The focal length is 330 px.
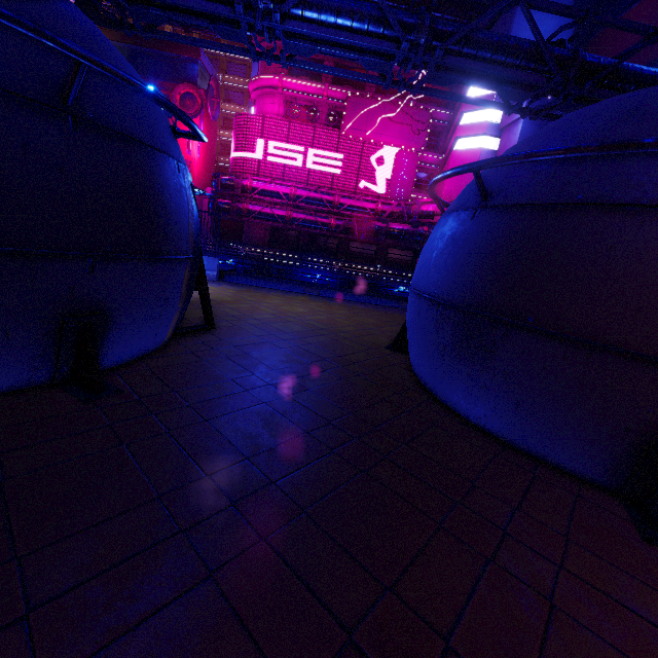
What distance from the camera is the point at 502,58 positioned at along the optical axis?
34.4 feet

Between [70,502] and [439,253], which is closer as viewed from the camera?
[70,502]

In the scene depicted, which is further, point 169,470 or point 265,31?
point 265,31

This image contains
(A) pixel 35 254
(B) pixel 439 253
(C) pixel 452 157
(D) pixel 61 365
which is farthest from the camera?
(C) pixel 452 157

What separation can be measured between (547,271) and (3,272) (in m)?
5.93

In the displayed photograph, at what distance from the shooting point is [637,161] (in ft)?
12.0

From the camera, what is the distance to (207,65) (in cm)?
4544

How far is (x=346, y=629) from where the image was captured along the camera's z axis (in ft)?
6.76

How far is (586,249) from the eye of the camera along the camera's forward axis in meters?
3.69

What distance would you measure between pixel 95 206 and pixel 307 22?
34.6 ft

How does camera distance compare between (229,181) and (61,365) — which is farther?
(229,181)

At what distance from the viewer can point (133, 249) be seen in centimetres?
438

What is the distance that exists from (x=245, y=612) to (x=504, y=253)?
4608mm

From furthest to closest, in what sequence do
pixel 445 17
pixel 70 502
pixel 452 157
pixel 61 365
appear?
pixel 445 17, pixel 452 157, pixel 61 365, pixel 70 502

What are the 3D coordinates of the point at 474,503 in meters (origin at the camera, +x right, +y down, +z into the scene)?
(1.49, 1.78, 3.37)

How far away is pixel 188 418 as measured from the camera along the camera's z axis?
3986 mm

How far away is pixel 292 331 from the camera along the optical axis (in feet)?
27.9

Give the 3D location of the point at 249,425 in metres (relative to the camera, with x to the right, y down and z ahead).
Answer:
(-0.99, 1.19, 4.07)

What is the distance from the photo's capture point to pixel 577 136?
4.39 metres

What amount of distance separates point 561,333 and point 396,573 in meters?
3.11

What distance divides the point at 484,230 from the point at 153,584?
5.30 metres

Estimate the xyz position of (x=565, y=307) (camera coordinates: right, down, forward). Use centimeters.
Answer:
(272, -24, 377)

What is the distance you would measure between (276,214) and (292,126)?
385 inches
